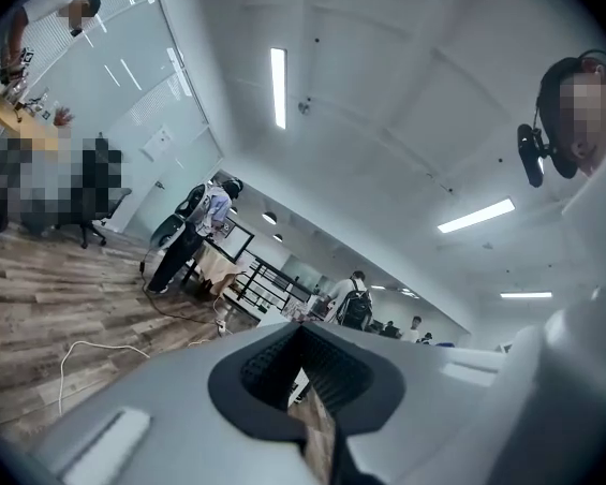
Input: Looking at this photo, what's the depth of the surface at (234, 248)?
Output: The depth is 2.07 m.
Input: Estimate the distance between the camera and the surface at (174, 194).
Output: The camera is 2.43 m from the surface at (174, 194).
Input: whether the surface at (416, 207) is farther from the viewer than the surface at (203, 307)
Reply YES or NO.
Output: YES
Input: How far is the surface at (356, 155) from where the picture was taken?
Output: About 2.94 m.
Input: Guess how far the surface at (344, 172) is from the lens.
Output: Around 3.46 m.
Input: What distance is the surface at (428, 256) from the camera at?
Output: 3.52 m.
